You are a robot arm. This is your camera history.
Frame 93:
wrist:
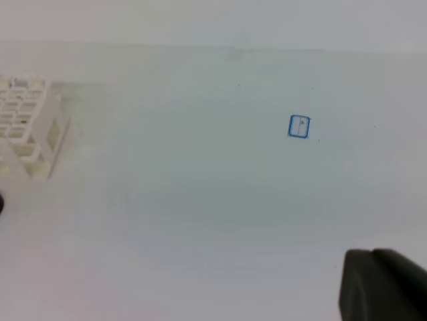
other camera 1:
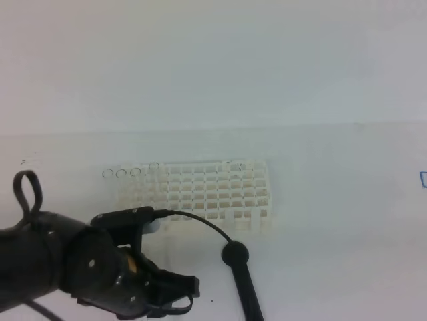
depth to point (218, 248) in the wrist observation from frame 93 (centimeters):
41.2
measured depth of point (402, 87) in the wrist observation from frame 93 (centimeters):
57.0
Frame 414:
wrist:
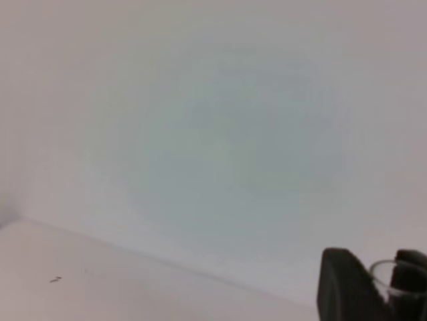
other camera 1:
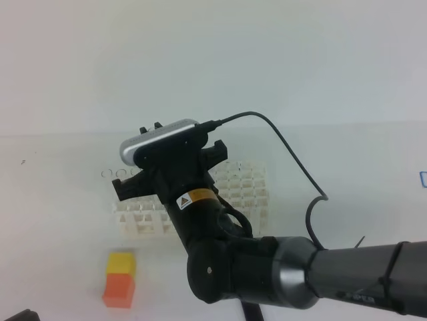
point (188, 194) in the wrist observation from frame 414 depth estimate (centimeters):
42.9
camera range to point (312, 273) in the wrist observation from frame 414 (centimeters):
41.3
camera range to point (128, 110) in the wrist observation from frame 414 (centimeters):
41.1
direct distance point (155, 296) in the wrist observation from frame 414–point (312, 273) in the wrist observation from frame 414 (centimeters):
16.5
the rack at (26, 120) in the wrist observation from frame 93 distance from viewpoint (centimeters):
41.9
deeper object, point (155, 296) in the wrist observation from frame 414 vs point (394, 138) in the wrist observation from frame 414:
point (155, 296) in the wrist observation from frame 414
